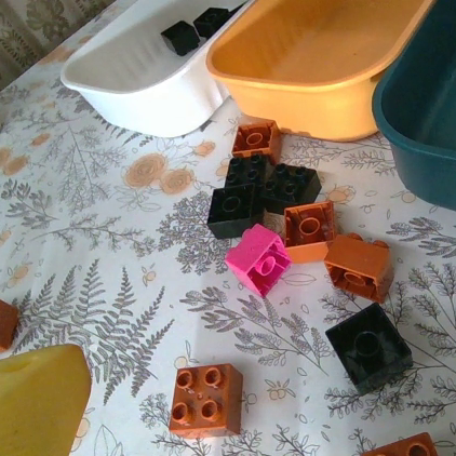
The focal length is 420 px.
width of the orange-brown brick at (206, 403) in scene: 0.04 meters.
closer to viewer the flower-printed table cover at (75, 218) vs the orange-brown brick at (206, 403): The orange-brown brick.
